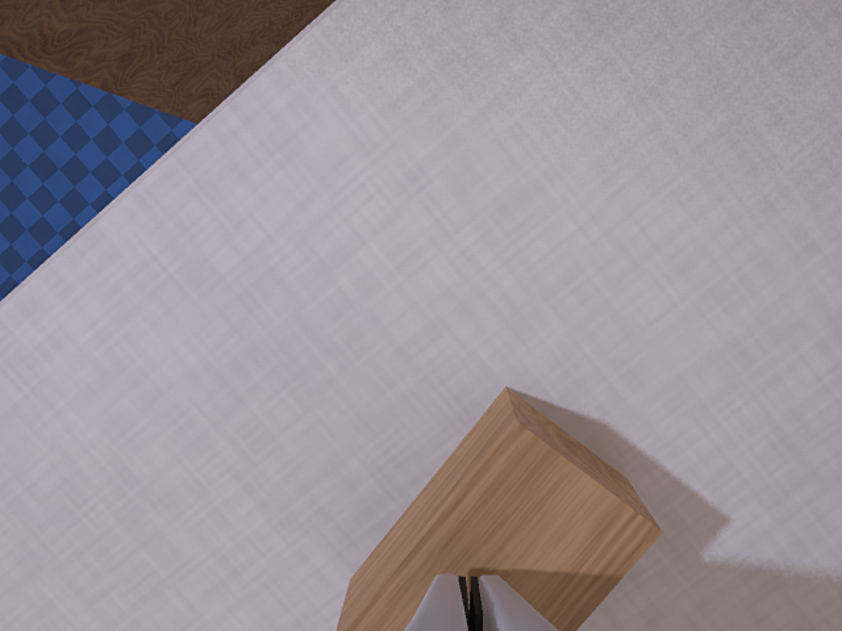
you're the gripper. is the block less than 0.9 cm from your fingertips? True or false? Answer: False
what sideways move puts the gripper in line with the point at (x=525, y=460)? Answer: The lateral offset of the point at (x=525, y=460) from the gripper fingertips is 1.3 cm to the right.
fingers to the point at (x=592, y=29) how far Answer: The distance from the fingertips to the point at (x=592, y=29) is 13.5 cm.
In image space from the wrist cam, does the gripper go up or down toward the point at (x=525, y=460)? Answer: In the wrist camera frame, the gripper points at the point at (x=525, y=460) by going up.
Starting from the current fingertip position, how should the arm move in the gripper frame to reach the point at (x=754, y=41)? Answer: Reaching the point at (x=754, y=41) means the fingers travel 6.8 cm to the right, 12.3 cm up and 3.4 cm forward.
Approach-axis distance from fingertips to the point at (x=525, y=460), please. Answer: Projected onto the approach axis, the distance from the fingertips to the point at (x=525, y=460) comes to 0.7 cm.
